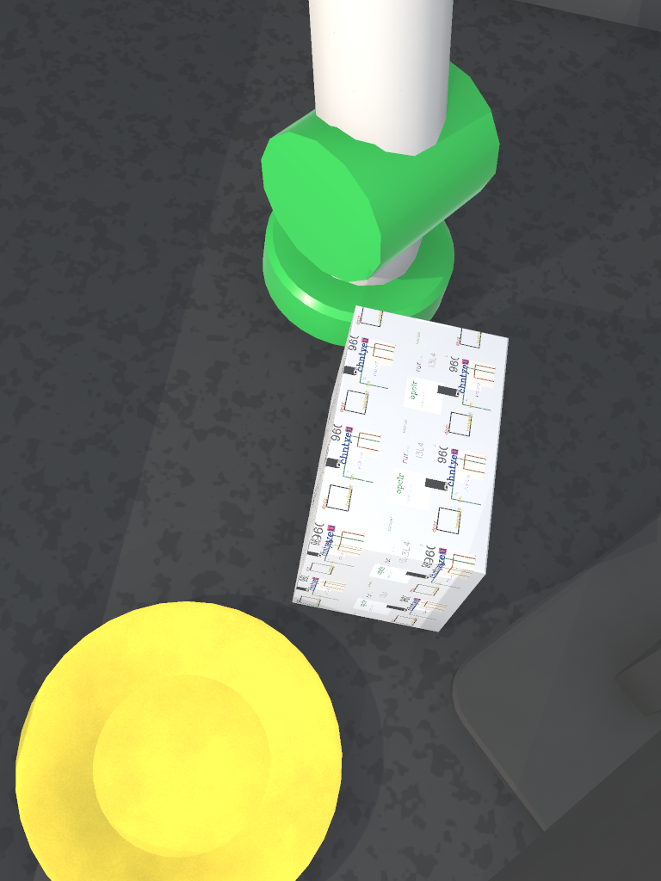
1. What depth would a depth sensor at the camera report for the spot at (429, 741) in cm? Number only.
51.0
2. Say whether the plate @ (179, 752) is located less than 27 cm from the camera that shot this. True or false?
False
3. the depth at the box @ (405, 471) in cm? Number only.
46.8
4. What's the 3D distance the plate @ (179, 752) to the spot at (620, 821) in cm? Number only.
23.6
5. Camera-wise, the spot at (400, 93) or the spot at (620, 821), which is closer?
spot at (620, 821)
